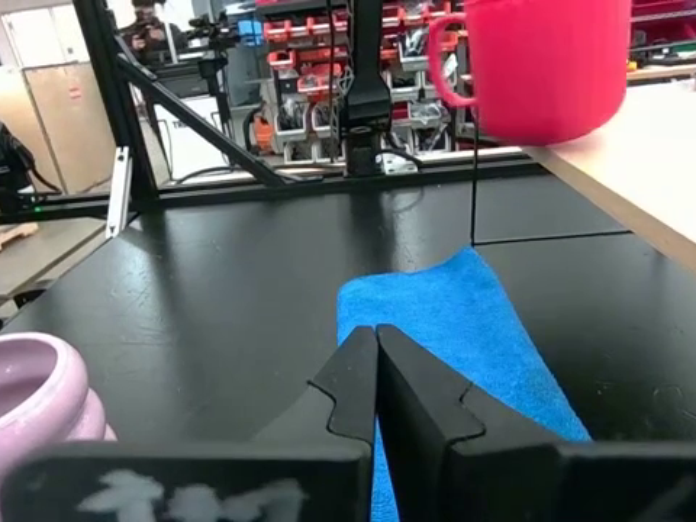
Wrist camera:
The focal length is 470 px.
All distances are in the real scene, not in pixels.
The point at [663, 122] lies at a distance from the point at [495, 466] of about 36 cm.
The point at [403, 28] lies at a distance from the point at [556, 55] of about 214 cm.
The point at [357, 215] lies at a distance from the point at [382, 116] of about 17 cm.
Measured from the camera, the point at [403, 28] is 216 cm away.
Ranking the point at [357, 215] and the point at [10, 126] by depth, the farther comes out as the point at [10, 126].
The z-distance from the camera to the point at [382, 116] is 70 cm.
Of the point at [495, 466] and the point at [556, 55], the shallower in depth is the point at [495, 466].
